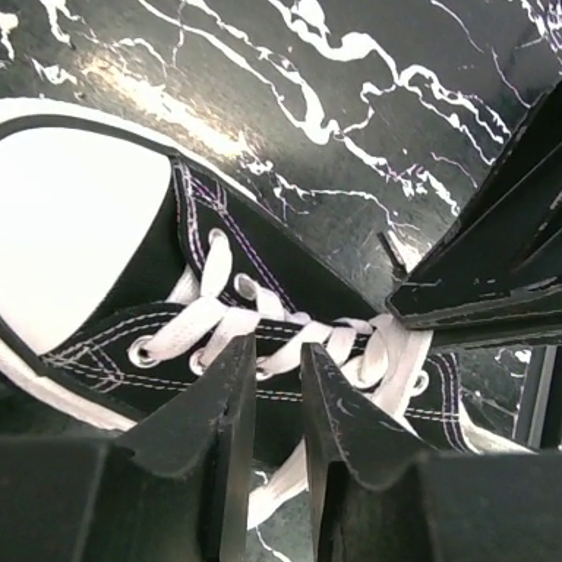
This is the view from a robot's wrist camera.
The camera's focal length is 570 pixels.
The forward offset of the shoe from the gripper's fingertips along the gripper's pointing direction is two centimetres.
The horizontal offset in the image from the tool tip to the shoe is five centimetres to the left.
